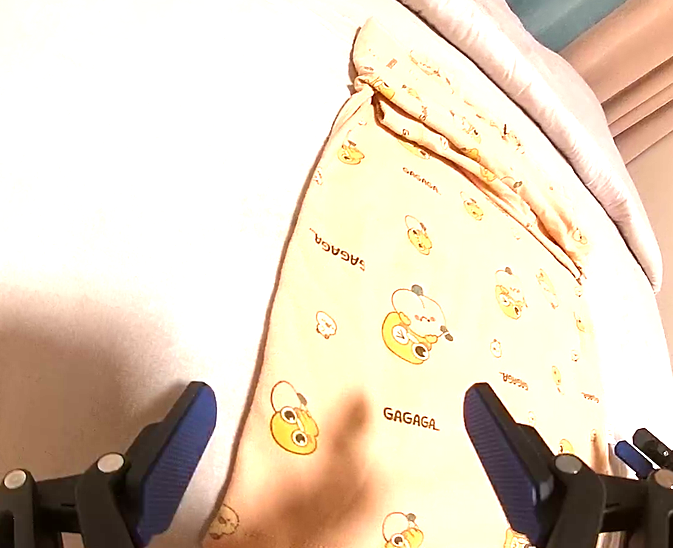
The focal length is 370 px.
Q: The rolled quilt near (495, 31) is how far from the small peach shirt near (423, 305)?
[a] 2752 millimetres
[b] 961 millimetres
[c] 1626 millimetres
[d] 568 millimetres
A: d
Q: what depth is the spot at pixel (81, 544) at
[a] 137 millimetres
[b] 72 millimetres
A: b
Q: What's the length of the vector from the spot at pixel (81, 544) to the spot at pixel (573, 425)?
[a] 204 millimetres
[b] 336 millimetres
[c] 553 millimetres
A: b
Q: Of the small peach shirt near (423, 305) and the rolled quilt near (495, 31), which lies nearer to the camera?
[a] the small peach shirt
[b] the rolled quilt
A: a
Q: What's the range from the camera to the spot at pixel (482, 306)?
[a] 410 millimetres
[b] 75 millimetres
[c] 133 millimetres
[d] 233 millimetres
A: d
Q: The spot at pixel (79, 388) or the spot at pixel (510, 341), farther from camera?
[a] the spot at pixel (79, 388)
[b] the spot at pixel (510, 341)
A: b
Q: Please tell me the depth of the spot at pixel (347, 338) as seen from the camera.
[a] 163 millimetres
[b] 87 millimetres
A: a
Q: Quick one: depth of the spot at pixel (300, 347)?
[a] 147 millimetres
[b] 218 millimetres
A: a
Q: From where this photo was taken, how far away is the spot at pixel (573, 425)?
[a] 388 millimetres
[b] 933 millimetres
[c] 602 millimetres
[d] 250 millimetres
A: d
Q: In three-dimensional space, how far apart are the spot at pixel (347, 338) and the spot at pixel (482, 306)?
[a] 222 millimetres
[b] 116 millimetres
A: b
